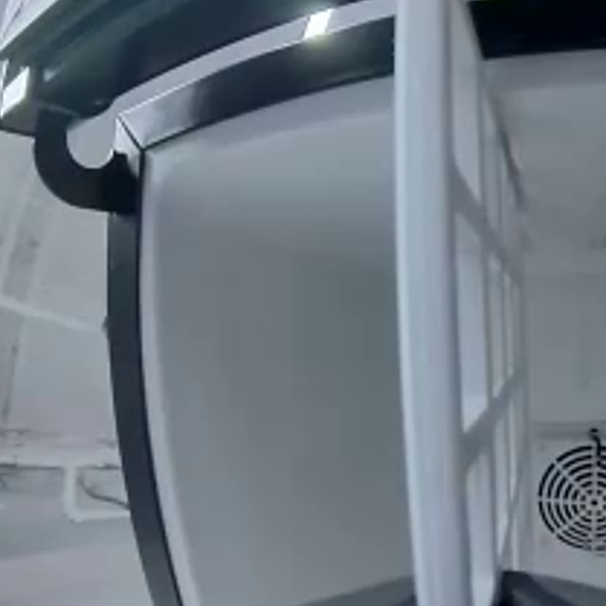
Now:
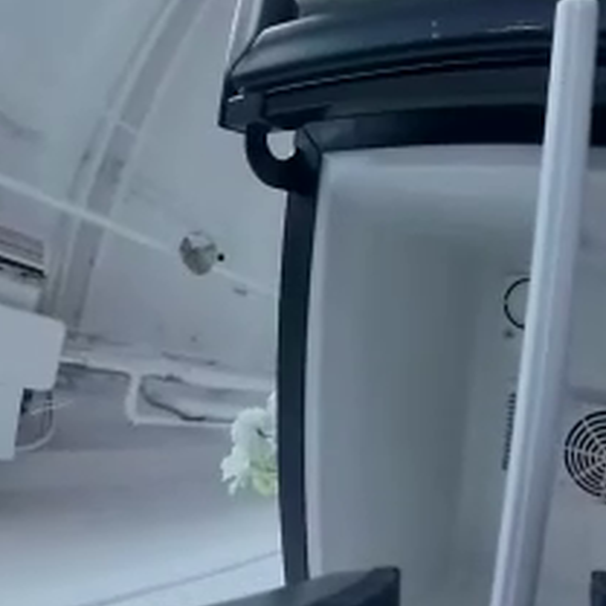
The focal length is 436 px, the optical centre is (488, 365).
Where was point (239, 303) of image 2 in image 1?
hidden
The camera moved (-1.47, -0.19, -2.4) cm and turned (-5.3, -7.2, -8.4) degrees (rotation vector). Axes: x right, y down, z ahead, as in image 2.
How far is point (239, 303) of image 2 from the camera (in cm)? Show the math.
Match in image 1: hidden, so can't triangulate
Depth by eye ≈ 308.1 cm
